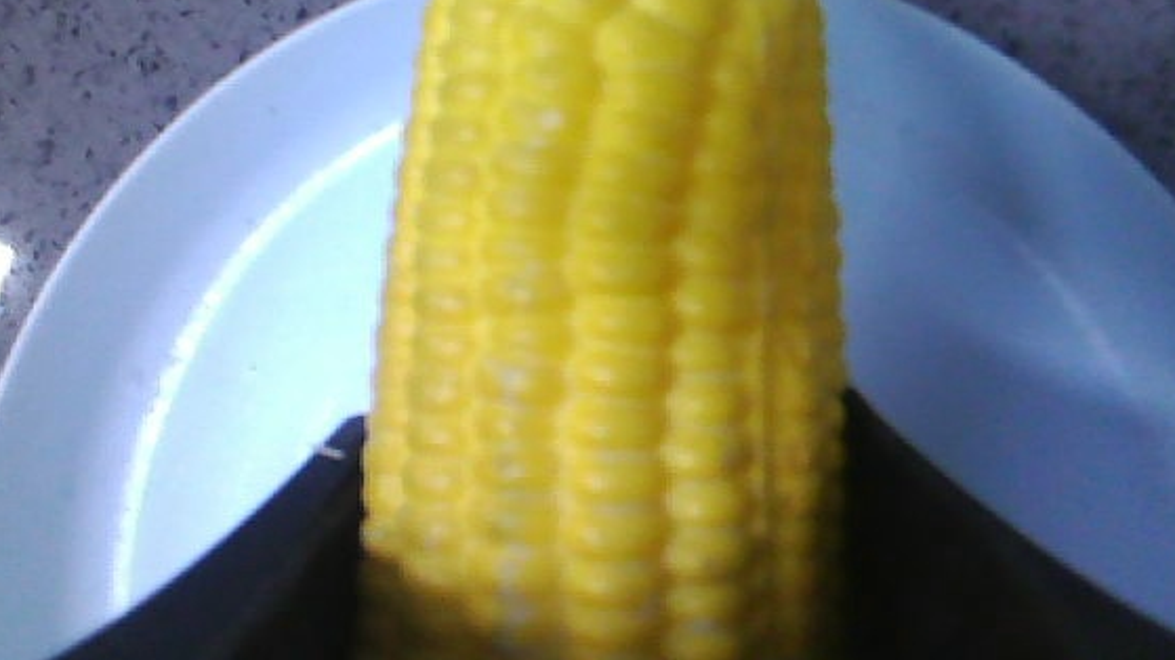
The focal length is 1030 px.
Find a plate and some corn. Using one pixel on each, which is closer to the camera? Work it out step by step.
Plate: at (1058, 339), depth ~ 14.1 cm
Corn: at (604, 450), depth ~ 8.5 cm
Comparison: 8.5 < 14.1
Answer: corn
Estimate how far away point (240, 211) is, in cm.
17.2
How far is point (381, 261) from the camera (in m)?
0.169
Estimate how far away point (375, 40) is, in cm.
16.3
